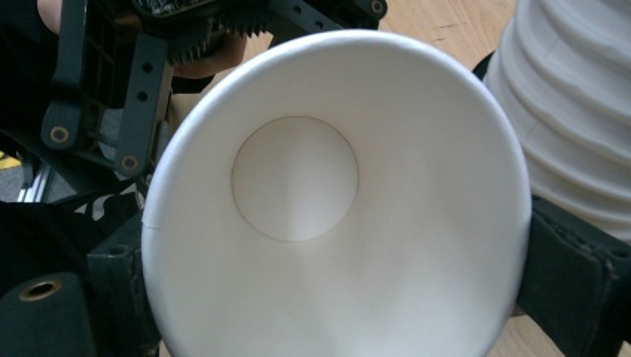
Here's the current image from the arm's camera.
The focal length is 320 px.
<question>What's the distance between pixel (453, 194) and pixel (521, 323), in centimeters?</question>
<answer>It's about 17.3 centimeters.</answer>
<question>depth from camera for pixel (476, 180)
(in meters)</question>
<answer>Depth: 0.074 meters.</answer>
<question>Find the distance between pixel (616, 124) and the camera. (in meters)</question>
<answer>0.079 meters, roughly.</answer>
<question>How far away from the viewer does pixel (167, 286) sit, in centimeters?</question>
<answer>6.0 centimeters or so.</answer>
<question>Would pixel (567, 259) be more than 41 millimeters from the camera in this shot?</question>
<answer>Yes.</answer>
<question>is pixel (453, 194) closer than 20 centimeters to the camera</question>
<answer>Yes.</answer>
